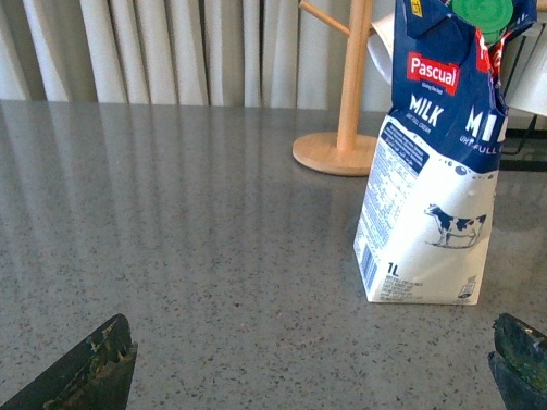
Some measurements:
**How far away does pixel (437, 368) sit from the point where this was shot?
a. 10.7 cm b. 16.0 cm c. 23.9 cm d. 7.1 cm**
c. 23.9 cm

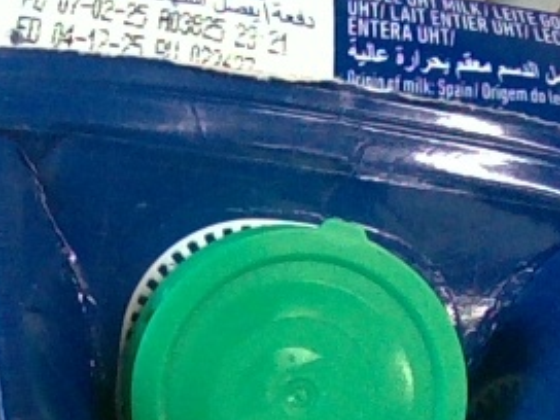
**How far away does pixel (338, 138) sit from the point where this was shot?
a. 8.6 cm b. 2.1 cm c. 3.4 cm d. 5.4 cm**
a. 8.6 cm

